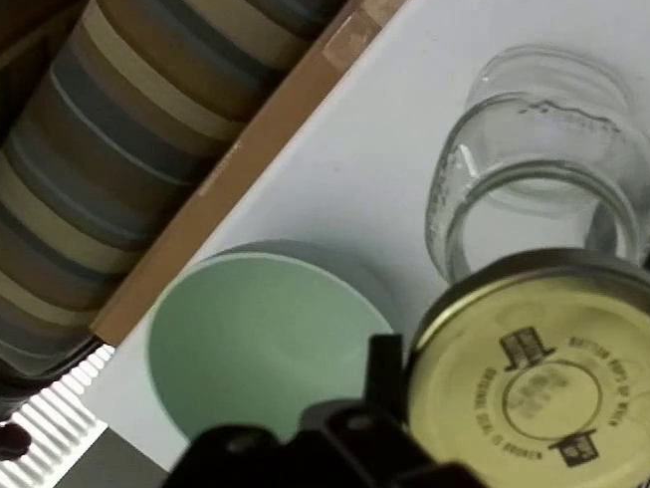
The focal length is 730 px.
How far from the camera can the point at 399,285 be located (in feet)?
1.423

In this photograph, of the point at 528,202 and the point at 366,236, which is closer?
the point at 528,202

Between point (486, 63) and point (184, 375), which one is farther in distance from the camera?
point (184, 375)

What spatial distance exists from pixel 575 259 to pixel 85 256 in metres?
0.464

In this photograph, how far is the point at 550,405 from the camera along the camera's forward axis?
0.154 m

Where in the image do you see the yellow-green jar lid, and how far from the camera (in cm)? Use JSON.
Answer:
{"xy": [553, 398], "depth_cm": 15.3}

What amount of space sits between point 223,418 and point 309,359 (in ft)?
0.208

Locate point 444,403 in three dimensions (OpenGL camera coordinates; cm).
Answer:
(2.6, -3.5, -15.7)

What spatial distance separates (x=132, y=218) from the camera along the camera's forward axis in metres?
0.537

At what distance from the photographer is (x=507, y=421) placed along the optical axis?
0.512ft

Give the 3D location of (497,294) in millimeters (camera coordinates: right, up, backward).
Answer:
(36, -10, -148)

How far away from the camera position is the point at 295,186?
429mm

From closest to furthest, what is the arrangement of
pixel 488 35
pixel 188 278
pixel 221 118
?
pixel 488 35 < pixel 188 278 < pixel 221 118

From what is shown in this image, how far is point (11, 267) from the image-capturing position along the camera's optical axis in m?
0.572

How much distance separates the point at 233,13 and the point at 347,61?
84 millimetres

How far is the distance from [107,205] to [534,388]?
0.431m

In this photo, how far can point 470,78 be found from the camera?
0.378m

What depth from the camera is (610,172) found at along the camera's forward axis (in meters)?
0.217
